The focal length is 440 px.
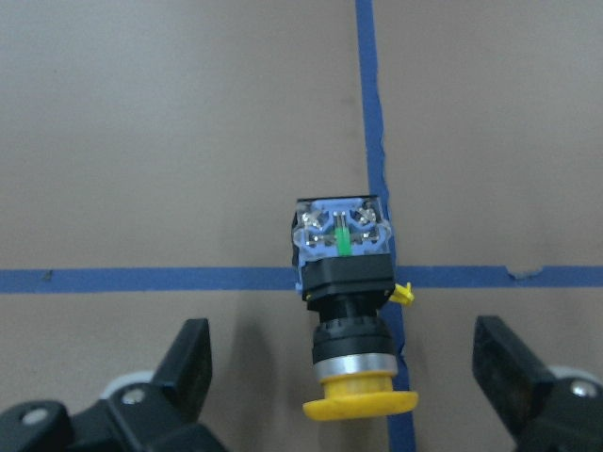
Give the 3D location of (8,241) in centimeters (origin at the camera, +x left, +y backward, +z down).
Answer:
(12.7, -18.4, 0.7)

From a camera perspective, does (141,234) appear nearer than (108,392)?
No

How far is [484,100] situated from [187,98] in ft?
0.51

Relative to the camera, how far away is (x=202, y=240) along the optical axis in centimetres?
19.2

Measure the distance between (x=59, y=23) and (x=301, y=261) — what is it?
0.19 m

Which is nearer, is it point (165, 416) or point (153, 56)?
point (165, 416)

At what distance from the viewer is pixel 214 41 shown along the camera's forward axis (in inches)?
9.24

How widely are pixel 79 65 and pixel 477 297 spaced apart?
222 millimetres

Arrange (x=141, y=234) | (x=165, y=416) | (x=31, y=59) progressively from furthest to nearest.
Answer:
1. (x=31, y=59)
2. (x=141, y=234)
3. (x=165, y=416)

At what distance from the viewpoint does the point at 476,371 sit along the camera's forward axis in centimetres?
14.4

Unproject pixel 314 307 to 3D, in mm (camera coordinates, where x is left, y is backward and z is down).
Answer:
(-2, -166, 31)

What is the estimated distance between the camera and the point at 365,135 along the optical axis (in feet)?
0.72

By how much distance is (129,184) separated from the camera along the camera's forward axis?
19.9cm

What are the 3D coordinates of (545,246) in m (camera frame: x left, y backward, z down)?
(-0.110, -0.204, 0.010)

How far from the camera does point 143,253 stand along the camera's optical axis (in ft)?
0.61

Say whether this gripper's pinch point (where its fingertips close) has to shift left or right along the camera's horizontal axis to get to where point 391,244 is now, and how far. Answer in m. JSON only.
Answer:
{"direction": "right", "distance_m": 0.025}

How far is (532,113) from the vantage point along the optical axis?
0.766 feet

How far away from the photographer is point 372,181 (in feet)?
0.69

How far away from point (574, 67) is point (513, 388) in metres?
0.21

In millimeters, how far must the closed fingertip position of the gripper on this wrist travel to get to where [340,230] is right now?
37

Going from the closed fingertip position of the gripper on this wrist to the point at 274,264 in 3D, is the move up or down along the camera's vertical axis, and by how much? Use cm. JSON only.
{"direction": "up", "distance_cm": 2.2}

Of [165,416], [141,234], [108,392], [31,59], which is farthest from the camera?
[31,59]

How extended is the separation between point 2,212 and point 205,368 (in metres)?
0.12

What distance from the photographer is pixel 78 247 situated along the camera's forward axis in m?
0.19

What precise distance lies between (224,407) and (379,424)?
59 millimetres

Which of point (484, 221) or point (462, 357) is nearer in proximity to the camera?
point (462, 357)

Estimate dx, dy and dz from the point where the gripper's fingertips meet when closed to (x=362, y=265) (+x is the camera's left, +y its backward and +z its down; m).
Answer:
(-0.008, 0.000, -0.024)
